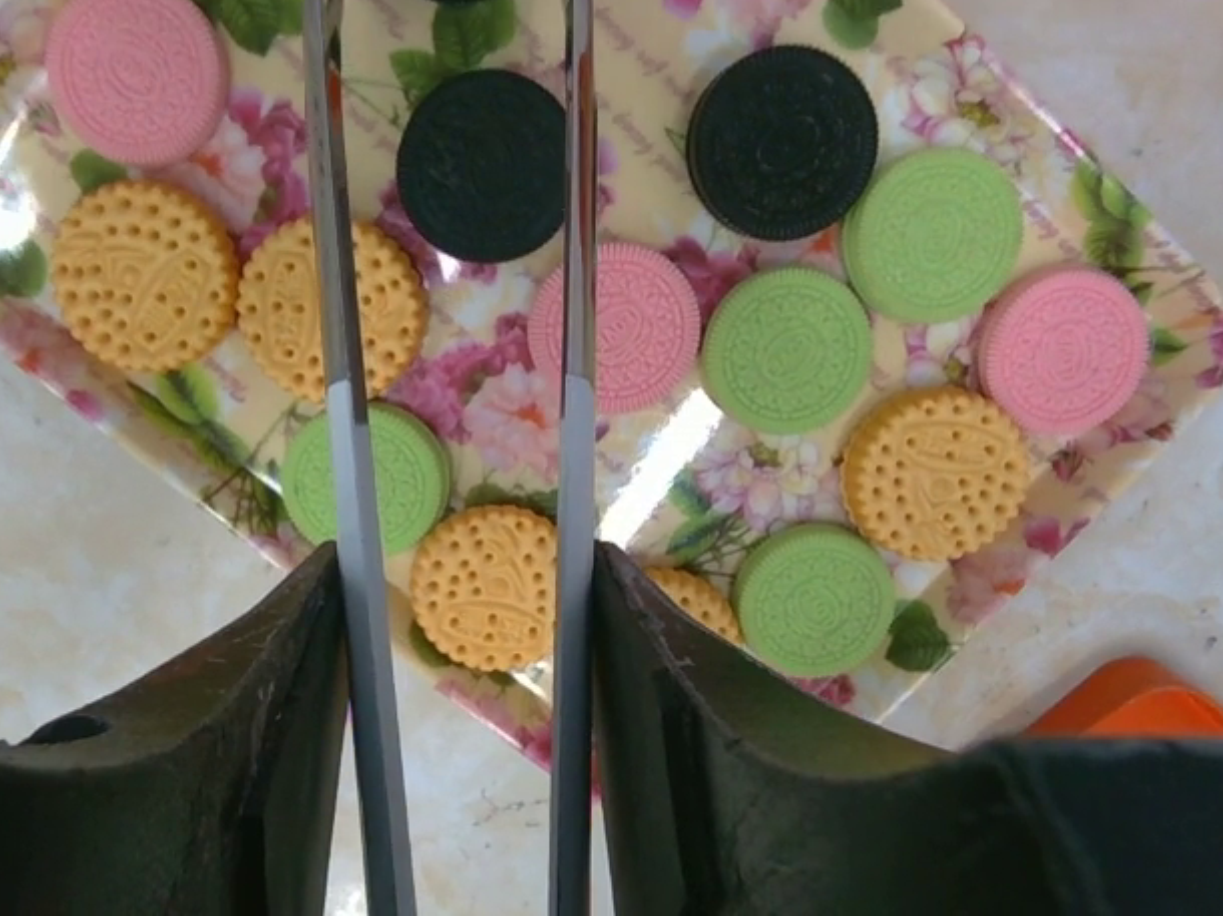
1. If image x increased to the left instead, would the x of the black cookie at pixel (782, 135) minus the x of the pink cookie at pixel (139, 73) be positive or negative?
negative
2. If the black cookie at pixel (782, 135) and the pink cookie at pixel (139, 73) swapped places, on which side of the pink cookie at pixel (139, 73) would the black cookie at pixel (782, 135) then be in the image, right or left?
left
